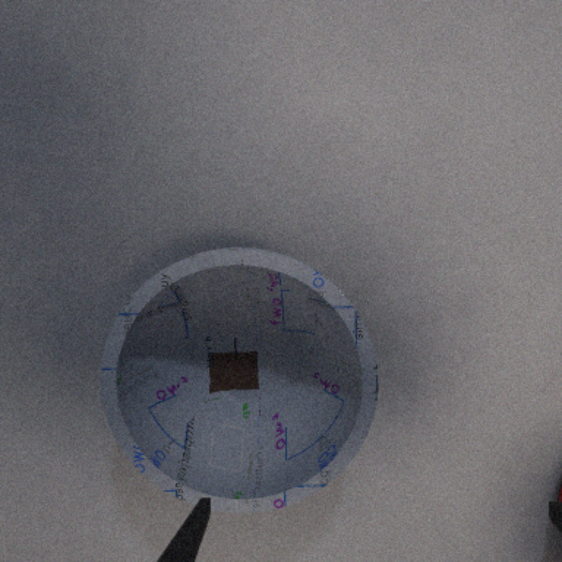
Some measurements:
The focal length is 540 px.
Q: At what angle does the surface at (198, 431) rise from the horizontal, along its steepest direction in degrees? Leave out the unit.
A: 54
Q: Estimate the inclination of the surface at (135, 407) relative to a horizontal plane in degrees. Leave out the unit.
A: 76
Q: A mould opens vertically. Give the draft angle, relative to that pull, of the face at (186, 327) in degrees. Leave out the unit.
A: 46
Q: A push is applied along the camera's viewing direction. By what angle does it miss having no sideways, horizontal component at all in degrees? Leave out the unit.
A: 13
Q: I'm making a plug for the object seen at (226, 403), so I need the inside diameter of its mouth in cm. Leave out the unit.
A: 7.5
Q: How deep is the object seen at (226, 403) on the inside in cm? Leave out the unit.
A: 3.2
